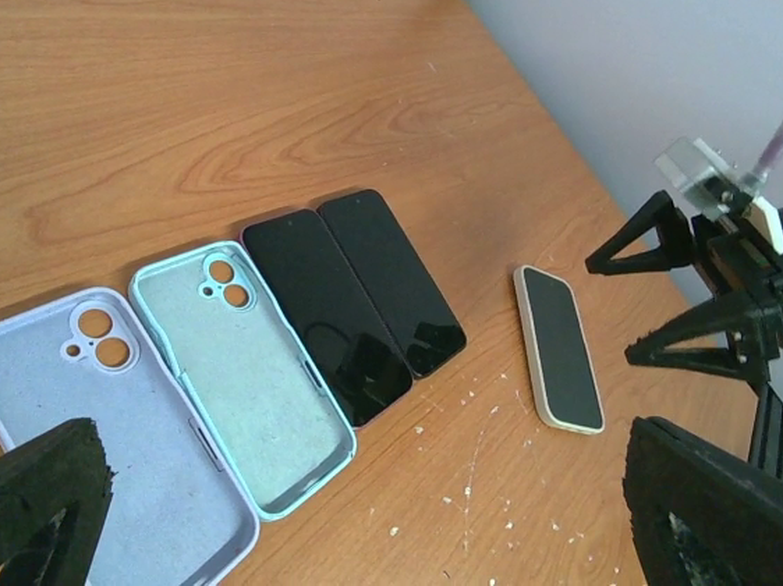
Prompt: A crop window starts centred on the image; to move it farther from the case at (257, 390), should it slide right or left?
Response: right

Prompt: Would a small pan to the right move the case at (257, 390) closer to the edge of the picture?
Response: yes

